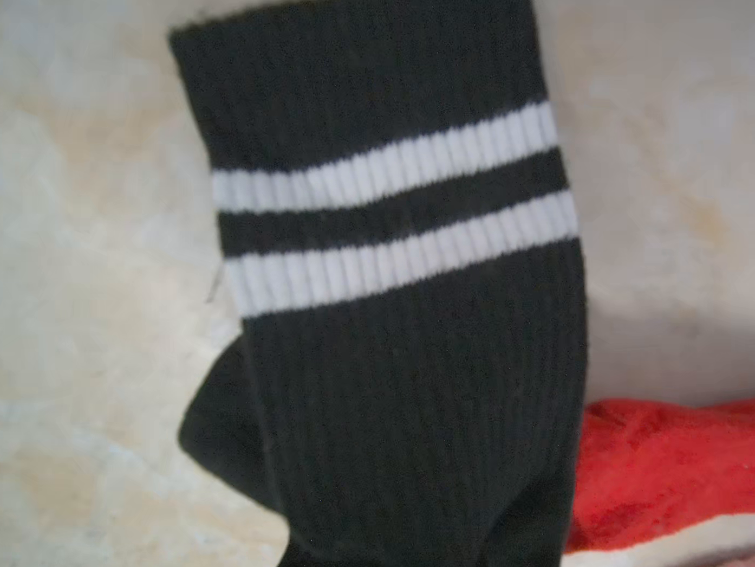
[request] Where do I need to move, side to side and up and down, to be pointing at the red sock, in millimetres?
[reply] right: 77 millimeters and up: 1 millimeter
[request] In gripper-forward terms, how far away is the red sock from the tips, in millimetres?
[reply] 23 millimeters
